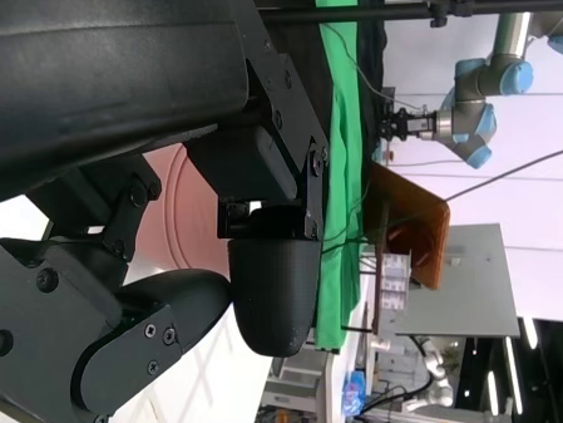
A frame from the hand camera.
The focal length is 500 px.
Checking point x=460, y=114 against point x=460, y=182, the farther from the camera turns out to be point x=460, y=182.
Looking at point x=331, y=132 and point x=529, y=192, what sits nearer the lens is point x=331, y=132.
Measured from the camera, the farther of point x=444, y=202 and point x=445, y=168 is point x=445, y=168.
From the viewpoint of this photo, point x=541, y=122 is 7 feet away.
